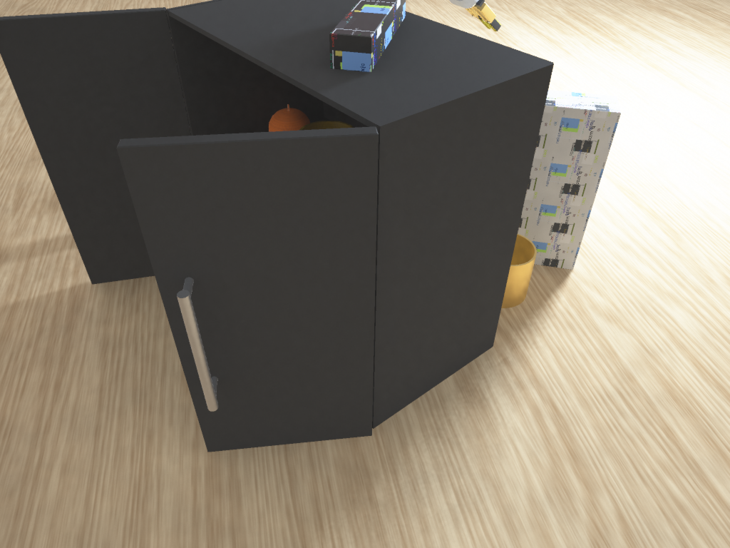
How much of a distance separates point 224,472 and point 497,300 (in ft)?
1.35

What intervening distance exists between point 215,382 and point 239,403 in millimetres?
52

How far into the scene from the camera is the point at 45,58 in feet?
2.35

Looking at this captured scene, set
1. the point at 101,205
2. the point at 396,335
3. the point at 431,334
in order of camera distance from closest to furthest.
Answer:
the point at 396,335 < the point at 431,334 < the point at 101,205

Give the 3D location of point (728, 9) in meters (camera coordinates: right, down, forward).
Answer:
(1.364, -0.992, 2.162)

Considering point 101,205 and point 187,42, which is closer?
point 187,42

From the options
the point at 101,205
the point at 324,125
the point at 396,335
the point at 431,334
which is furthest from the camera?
the point at 101,205

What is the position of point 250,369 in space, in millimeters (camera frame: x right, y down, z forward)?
(-123, 103, 619)

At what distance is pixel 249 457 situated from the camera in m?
0.70

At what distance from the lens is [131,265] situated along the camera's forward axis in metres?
0.94

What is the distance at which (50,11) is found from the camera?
210.6cm

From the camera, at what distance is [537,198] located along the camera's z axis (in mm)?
911

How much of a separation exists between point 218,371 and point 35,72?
45.4 cm

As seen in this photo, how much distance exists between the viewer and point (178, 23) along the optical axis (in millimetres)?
728

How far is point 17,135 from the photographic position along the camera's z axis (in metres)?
1.35

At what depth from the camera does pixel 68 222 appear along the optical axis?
0.86 metres

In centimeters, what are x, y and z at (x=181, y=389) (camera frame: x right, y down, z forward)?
(-24.9, 15.6, 78.2)

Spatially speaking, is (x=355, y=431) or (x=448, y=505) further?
(x=355, y=431)

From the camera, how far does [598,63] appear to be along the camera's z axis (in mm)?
1725

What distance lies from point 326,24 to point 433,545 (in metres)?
0.60

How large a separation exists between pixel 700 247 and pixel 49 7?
2.29 metres

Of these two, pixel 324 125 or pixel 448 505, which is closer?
pixel 448 505

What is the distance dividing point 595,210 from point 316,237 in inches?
30.81
